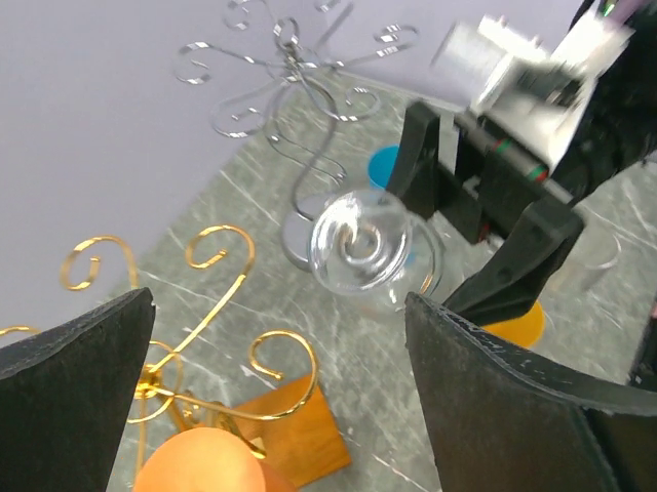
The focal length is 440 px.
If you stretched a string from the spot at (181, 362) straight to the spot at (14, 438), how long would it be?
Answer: 57.9 centimetres.
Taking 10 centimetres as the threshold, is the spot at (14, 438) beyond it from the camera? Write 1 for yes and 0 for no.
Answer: 0
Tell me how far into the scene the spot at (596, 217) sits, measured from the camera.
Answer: 69.9 centimetres.
